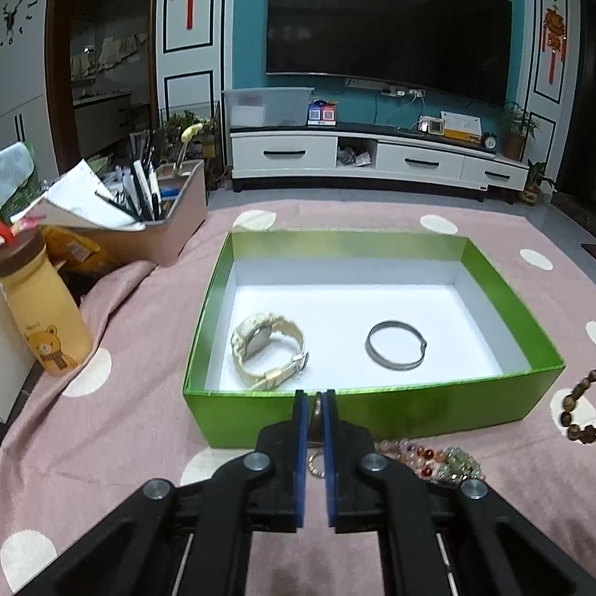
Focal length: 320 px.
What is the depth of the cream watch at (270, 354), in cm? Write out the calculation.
Physical span ≈ 6.1 cm
Endpoints: (246, 318), (287, 379)
Span in the image = √((287 − 246)² + (379 − 318)²) = 73 px
Depth = focal length × physical span / span in the image = 320 × 6.1 / 73 = 26.7 cm
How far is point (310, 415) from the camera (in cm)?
12.3
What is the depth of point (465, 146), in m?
1.689
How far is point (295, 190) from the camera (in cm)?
179.6
